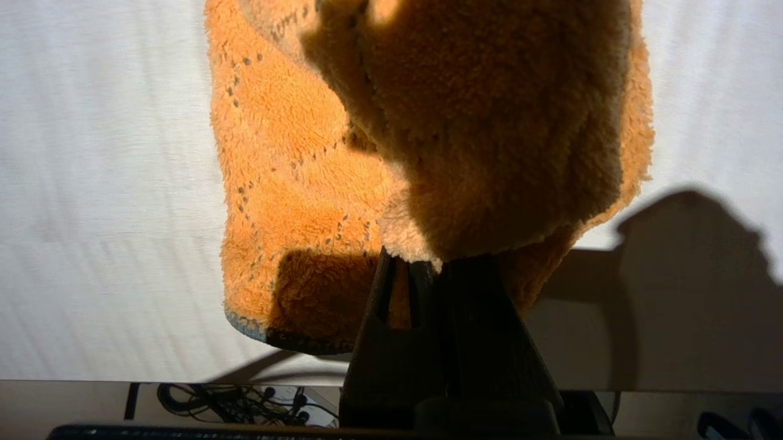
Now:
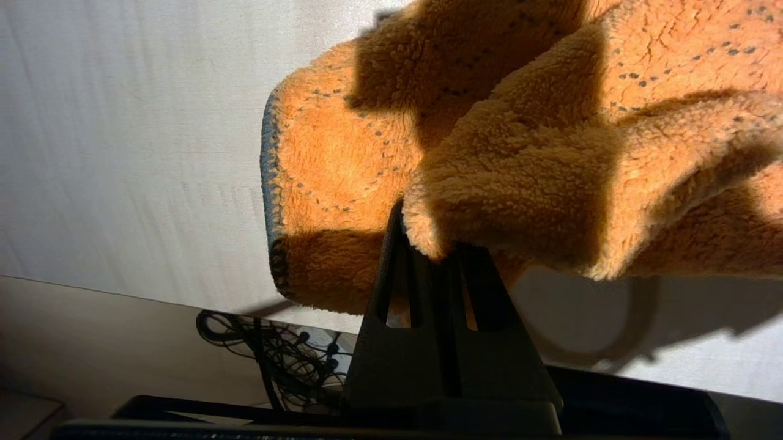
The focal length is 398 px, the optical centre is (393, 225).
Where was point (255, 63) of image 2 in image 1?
out of view
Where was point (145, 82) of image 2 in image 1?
out of view
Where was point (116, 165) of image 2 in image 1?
out of view
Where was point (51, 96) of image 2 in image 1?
out of view
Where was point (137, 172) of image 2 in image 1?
out of view
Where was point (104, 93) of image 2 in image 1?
out of view
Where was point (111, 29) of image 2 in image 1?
out of view
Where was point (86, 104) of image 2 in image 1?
out of view
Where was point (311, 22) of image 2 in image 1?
out of view
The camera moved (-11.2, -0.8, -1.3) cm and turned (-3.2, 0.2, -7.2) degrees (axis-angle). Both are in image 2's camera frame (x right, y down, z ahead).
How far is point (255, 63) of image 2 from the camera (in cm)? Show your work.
Same point in image 1: out of view, so can't triangulate
Depth by eye ≈ 15.4 cm
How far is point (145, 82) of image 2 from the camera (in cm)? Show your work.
Same point in image 1: out of view, so can't triangulate
Depth by eye ≈ 16.6 cm
